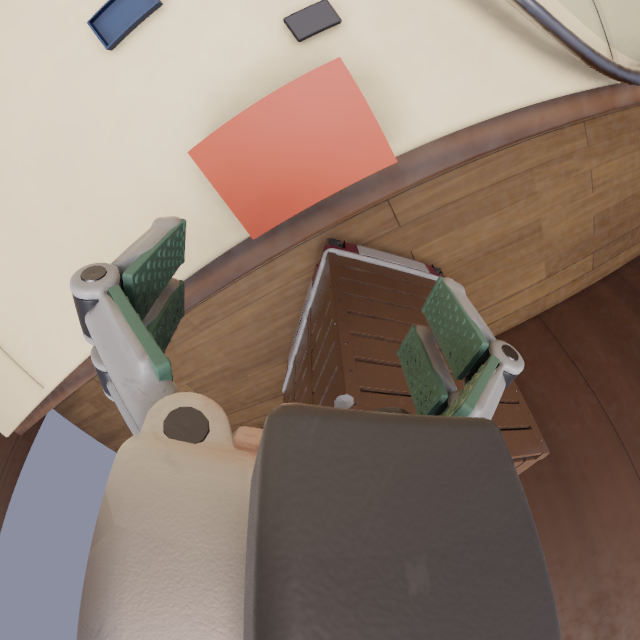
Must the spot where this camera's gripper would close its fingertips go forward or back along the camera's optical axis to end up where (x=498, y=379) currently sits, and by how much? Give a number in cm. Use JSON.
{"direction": "back", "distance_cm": 5.0}

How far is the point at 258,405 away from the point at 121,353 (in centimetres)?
178.1

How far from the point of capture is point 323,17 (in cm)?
15.0

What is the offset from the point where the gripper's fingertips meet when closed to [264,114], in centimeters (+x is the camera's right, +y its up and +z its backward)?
(-3.3, 13.2, -4.0)

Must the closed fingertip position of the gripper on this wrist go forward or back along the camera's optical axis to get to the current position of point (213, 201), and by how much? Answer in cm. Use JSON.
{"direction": "forward", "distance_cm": 12.0}

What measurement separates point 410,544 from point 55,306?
0.485 meters

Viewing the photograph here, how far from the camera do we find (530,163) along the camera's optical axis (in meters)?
0.881

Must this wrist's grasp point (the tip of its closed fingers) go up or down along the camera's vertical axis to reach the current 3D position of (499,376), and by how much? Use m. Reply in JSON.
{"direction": "down", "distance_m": 0.030}

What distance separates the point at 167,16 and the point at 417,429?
318 millimetres

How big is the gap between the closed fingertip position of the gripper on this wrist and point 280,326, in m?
1.232

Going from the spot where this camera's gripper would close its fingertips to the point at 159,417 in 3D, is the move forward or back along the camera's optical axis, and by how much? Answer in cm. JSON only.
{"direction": "back", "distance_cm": 9.0}

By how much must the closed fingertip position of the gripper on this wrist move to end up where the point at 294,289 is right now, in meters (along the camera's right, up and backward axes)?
(-0.098, 0.113, -1.098)

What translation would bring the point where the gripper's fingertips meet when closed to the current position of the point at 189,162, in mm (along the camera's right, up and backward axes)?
(-111, 130, -93)

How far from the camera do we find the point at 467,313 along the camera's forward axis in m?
0.110

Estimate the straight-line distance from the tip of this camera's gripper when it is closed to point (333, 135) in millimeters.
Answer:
132

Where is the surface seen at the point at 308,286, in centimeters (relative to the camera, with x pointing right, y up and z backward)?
(-4.7, 13.6, -122.8)

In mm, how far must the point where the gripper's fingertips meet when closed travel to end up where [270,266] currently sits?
1061

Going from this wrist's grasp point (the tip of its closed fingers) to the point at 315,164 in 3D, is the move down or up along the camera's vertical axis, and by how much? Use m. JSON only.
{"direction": "up", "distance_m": 0.102}

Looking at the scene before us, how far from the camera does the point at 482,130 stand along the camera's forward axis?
25.4cm

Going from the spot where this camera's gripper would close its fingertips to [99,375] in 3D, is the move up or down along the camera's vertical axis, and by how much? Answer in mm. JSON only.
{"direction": "down", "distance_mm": 31}
